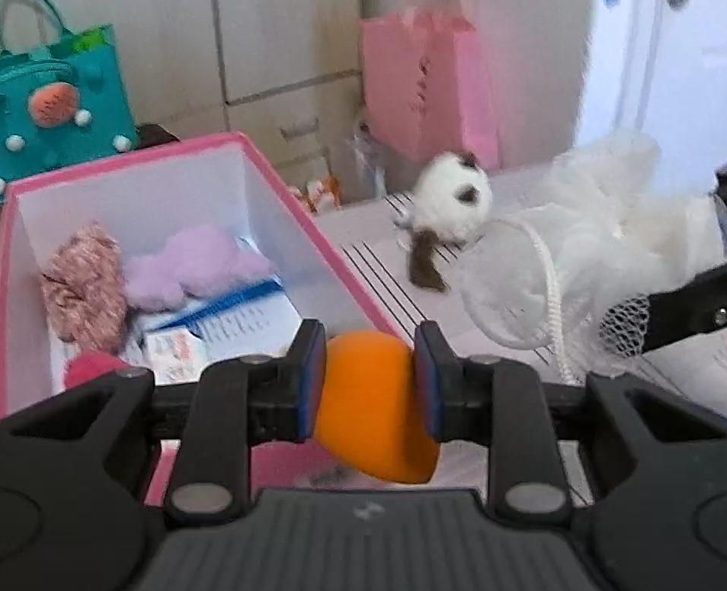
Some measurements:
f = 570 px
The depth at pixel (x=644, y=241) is 15.1 cm.
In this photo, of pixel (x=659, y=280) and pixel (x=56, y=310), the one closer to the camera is pixel (x=659, y=280).
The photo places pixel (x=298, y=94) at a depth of 122.8 cm.
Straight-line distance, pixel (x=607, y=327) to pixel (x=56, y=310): 39.4 cm.
